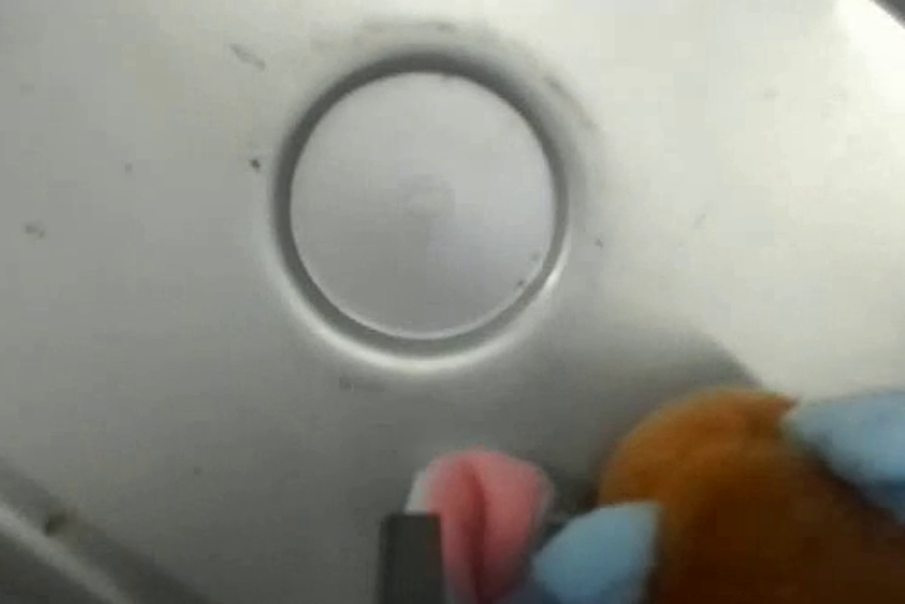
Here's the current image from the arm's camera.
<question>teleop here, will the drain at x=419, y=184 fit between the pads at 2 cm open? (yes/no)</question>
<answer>no</answer>
